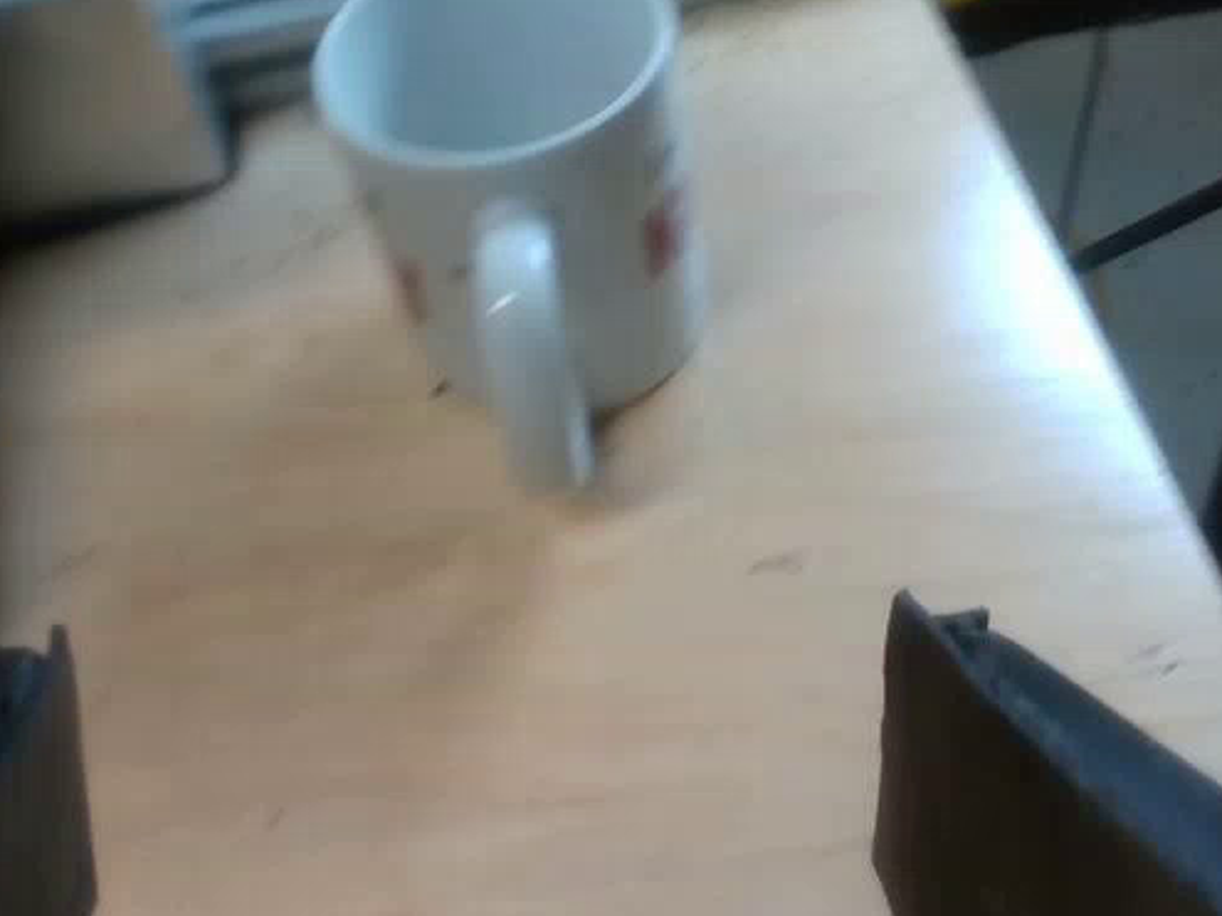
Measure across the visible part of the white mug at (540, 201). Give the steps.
Real size: about 7.0 cm
Edges: (394, 264), (678, 142)
Apparent size = sqrt((678 - 394)^2 + (264 - 142)^2) = 309 px
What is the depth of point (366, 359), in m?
0.407
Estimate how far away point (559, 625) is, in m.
0.344
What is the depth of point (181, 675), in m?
0.359
